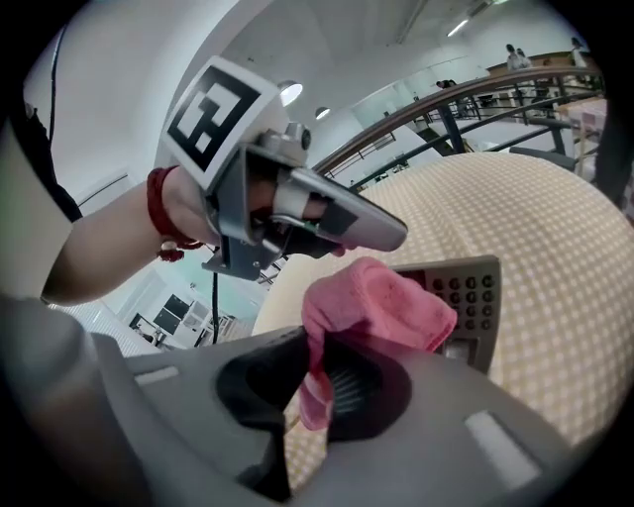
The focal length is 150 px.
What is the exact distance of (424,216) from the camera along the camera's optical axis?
0.312m

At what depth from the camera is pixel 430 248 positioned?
247 mm

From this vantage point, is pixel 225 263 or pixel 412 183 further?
pixel 412 183

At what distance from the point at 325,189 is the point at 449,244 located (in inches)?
10.53

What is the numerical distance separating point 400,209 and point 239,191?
0.441 m

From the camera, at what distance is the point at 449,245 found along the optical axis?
0.714ft

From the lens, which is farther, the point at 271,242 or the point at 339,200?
the point at 271,242

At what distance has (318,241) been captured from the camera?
6.17 inches

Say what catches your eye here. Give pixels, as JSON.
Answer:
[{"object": "red bracelet", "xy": [158, 212]}, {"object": "button rows", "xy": [471, 296]}, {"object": "cloth", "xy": [377, 307]}]

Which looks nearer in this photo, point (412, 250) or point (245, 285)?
point (412, 250)

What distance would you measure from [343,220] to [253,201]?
0.200ft

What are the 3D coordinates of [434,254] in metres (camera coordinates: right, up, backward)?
(0.212, -0.003, -0.231)

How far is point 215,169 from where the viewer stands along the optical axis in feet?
0.254

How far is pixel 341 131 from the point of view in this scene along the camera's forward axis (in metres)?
5.198

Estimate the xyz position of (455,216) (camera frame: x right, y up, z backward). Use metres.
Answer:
(0.289, 0.077, -0.244)

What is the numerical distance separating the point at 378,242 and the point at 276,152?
9.0 centimetres

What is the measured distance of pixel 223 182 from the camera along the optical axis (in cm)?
8.0

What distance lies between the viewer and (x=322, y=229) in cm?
9.9
